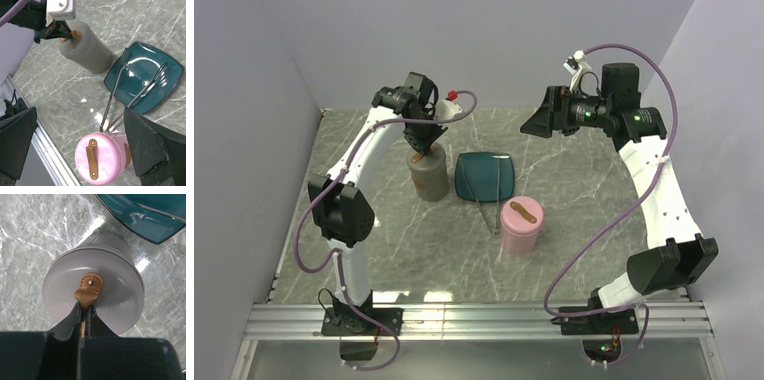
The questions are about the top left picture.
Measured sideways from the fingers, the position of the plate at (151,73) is 0.197 m right.
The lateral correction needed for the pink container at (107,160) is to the right.
